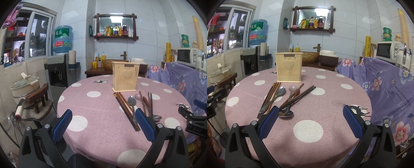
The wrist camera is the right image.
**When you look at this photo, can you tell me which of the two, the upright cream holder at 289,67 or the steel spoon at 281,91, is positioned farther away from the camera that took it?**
The upright cream holder.

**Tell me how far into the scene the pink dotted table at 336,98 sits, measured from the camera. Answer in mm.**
Roughly 303 millimeters.

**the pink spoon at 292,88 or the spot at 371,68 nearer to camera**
The pink spoon at 292,88.

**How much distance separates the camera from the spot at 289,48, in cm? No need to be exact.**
Roughly 133 centimeters.

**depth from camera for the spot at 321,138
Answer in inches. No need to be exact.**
Roughly 6 inches.

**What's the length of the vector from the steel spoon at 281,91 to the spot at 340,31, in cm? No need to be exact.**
Roughly 134 centimeters.

